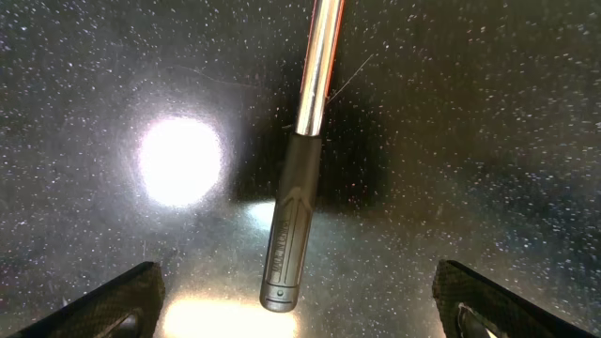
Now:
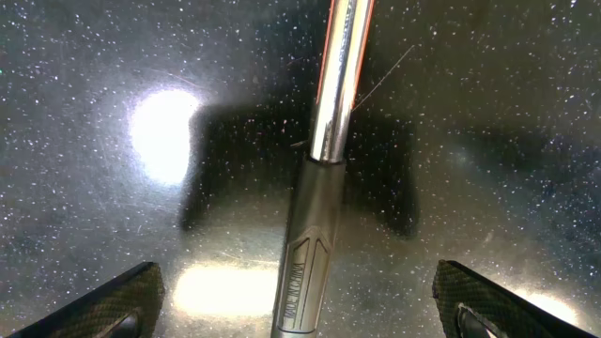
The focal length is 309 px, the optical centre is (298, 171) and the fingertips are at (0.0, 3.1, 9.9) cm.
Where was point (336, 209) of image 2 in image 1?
[315, 176]
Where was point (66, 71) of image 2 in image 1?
[118, 66]
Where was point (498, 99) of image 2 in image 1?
[437, 97]
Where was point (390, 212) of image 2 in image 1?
[359, 186]
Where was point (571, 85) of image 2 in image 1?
[489, 88]
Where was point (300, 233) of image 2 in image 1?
[286, 194]
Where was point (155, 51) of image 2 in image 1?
[185, 53]
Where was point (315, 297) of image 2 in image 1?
[297, 253]
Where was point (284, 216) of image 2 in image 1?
[275, 186]
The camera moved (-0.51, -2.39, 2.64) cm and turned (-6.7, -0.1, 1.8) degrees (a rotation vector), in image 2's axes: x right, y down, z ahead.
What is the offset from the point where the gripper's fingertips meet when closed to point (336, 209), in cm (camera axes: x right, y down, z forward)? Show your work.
Match in image 1: (315, 176)
Lens distortion: small
Without the rotation = (315, 176) rotated by (6.7, 0.1, -1.8) degrees = (315, 139)
Parallax in y = 139 - 209 = -70 px
Pixels from centre = 139 - 171 = -32 px
Depth = (focal length * move down - pixels from centre * move ahead) / parallax = (309 * (-2.39) - (-32) * 2.64) / (-70) = (-738.51 - (-84.48)) / (-70) = -654.03 / (-70) = 9.3 cm
Right of the camera = (x - centre x) * depth / focal length = (336 - 298) * 9.3 / 309 = 1.1 cm
Down from the camera = (y - centre y) * depth / focal length = (209 - 171) * 9.3 / 309 = 1.1 cm
From the fingertips = (right, down, depth) - fingertips = (1.1, 1.1, 9.3) - (0.0, 3.1, 9.9) = (1.1, -2.0, -0.6) cm
Between the fingers? no
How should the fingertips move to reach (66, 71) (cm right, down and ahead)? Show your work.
Match in image 1: (118, 66)
Lens distortion: small
Without the rotation = (118, 66) rotated by (6.7, 0.1, -1.8) degrees = (106, 30)
Parallax in y = 30 - 71 = -41 px
Pixels from centre = 30 - 171 = -141 px
Depth = (focal length * move down - pixels from centre * move ahead) / parallax = (309 * (-2.39) - (-141) * 2.64) / (-41) = (-738.51 - (-372.24)) / (-41) = -366.27 / (-41) = 8.9 cm
Right of the camera = (x - centre x) * depth / focal length = (66 - 298) * 8.9 / 309 = -6.7 cm
Down from the camera = (y - centre y) * depth / focal length = (71 - 171) * 8.9 / 309 = -2.9 cm
From the fingertips = (right, down, depth) - fingertips = (-6.7, -2.9, 8.9) - (0.0, 3.1, 9.9) = (-6.7, -6.0, -1.0) cm
Between the fingers? no
